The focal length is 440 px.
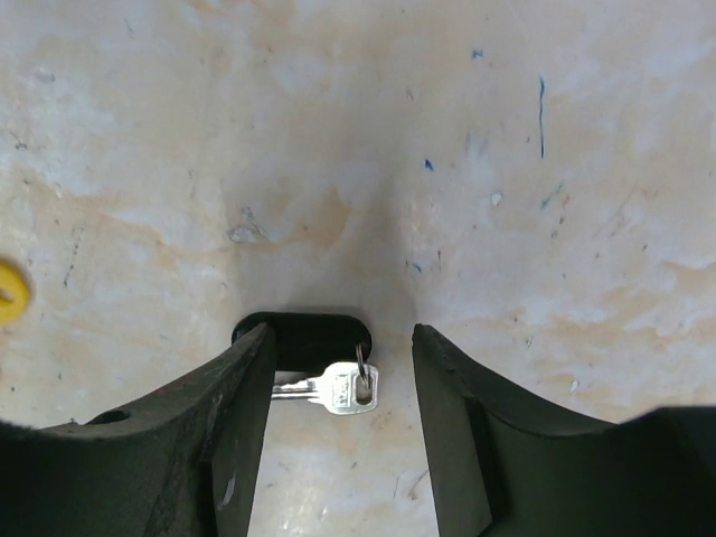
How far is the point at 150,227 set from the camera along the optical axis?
0.138 meters

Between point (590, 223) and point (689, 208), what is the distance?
0.124ft

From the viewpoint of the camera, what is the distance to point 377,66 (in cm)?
13.0

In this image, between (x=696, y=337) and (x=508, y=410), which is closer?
(x=508, y=410)

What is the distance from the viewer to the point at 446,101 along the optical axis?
0.136 meters

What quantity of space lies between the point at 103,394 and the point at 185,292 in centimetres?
5.0

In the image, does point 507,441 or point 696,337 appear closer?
point 507,441

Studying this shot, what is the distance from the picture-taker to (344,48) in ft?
0.420

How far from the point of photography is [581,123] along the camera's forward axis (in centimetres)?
14.2

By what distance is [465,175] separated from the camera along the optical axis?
14.3cm

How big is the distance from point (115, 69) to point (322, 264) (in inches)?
3.27

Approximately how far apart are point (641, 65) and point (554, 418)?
12.7 cm

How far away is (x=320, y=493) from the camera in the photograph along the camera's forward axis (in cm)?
17.8

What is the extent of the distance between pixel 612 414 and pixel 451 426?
0.412 feet

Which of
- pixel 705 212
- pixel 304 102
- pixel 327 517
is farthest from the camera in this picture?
pixel 327 517

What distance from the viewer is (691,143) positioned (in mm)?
148

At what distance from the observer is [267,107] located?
0.429 ft

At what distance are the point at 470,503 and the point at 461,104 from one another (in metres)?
0.111

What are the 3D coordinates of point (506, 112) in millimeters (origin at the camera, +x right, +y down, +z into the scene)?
(47, -51, 138)

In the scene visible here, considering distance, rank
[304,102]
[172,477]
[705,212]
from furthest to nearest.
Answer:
[705,212] > [304,102] > [172,477]

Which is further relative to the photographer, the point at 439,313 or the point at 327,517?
the point at 327,517

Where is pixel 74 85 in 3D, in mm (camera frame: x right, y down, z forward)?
(-81, -53, 124)

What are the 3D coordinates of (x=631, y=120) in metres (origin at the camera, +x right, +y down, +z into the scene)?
(0.090, -0.050, 0.143)
